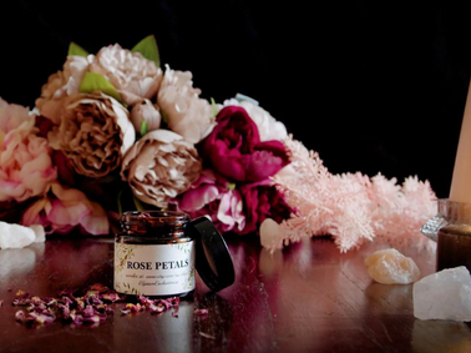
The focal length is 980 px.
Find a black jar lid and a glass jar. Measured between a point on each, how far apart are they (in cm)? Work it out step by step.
Black jar lid: at (212, 255), depth ~ 74.2 cm
Glass jar: at (153, 255), depth ~ 72.2 cm
Difference in the image plane ~ 4.4 cm
Depth difference = 74.2 - 72.2 = 2.0 cm
Distance = sqrt(difference in the image plane**2 + depth difference**2) = sqrt(4.4**2 + 2.0**2) = 4.8 cm
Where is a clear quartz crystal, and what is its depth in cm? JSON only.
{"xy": [445, 296], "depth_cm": 68.8}
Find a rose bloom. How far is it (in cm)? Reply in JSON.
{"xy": [67, 212], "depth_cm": 102.8}
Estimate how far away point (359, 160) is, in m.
1.29
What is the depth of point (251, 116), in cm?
108.1
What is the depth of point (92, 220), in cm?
103.8
